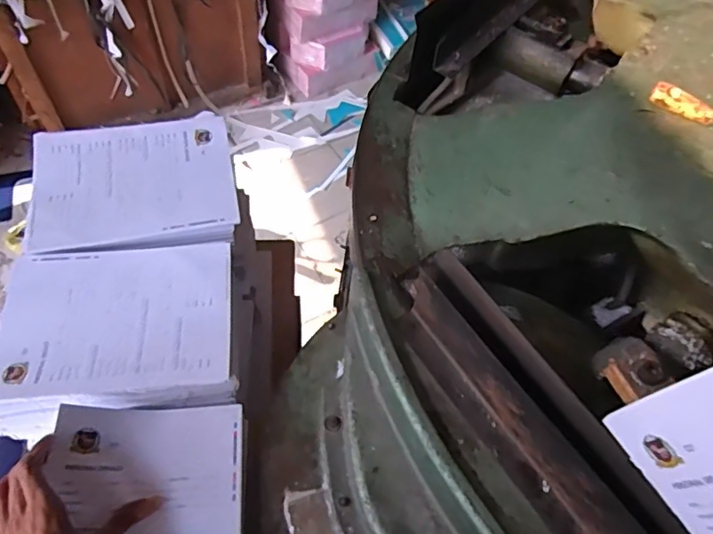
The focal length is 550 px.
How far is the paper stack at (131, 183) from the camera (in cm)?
70.5
